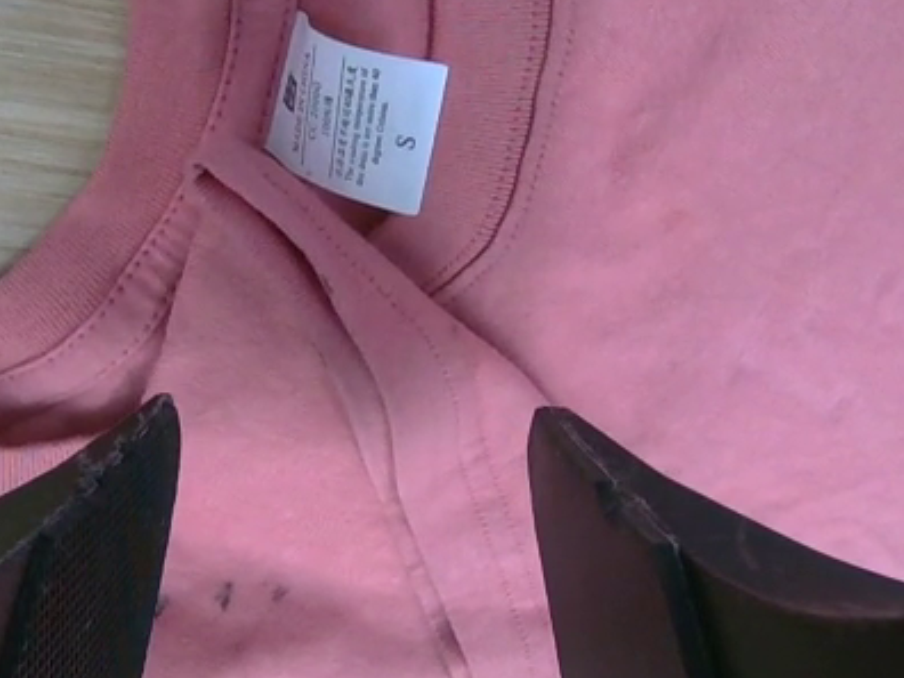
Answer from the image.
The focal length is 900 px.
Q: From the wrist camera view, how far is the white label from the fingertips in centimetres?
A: Around 5.1 cm, I'd say.
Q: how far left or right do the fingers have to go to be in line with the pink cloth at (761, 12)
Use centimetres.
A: Best guess: 7.5 cm right.
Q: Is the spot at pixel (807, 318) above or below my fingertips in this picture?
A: The spot at pixel (807, 318) appears above the fingertips in the picture.
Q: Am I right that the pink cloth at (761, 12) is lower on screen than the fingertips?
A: No.
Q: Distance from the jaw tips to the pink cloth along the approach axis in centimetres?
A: 6.6 cm from the fingertips.
